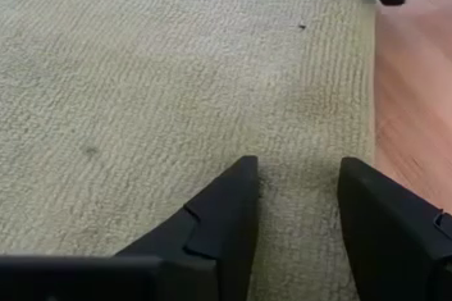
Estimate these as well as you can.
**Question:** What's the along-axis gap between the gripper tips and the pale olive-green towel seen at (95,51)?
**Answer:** About 38 mm along the axis.

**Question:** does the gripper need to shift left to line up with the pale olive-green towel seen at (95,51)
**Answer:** Yep.

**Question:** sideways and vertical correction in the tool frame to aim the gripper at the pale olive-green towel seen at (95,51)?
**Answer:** Shift 66 mm left and 25 mm up.

